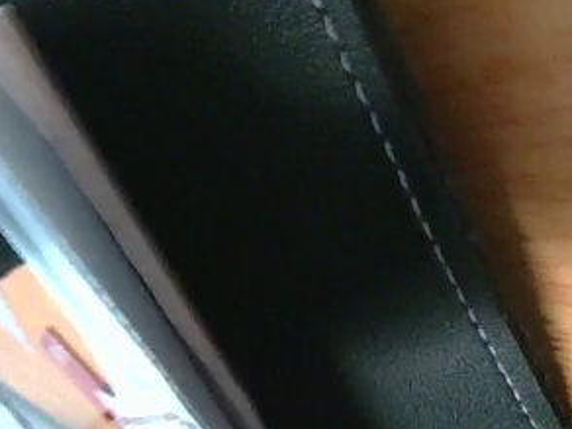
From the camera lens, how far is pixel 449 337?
8.5 cm

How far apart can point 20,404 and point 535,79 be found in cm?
70.1

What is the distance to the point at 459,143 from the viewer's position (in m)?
0.074

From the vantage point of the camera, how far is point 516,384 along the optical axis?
84 mm

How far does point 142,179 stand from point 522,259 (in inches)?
1.85

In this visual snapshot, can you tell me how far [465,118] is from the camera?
71 mm

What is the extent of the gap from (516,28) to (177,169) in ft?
0.151

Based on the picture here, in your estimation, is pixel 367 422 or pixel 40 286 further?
pixel 40 286

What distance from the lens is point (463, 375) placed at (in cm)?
8.8

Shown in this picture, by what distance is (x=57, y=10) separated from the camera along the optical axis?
3.56 inches

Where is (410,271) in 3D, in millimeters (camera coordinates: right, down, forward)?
(13, 6, 82)

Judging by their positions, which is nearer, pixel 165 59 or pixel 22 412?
pixel 165 59

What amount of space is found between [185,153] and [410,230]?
2.8 cm

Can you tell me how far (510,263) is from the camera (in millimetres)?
80

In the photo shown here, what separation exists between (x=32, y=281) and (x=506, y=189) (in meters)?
0.240

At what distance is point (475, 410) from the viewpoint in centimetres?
9.1

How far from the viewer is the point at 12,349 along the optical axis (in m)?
0.467

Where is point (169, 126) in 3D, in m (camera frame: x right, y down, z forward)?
(-0.013, -0.010, 0.089)

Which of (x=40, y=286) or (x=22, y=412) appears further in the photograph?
(x=22, y=412)

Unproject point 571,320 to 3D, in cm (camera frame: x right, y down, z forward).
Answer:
(3.0, 1.1, 7.9)

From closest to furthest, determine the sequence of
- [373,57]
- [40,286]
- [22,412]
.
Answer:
[373,57] < [40,286] < [22,412]

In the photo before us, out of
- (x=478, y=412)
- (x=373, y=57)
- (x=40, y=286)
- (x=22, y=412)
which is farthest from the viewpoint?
(x=22, y=412)

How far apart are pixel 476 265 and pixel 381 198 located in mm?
12
